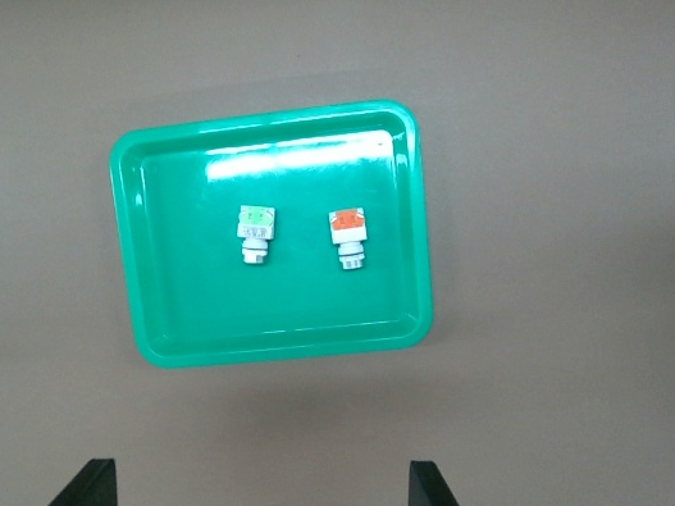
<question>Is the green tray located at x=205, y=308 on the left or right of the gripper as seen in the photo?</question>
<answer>left</answer>
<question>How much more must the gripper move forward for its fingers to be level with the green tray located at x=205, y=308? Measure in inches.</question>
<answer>16.2</answer>
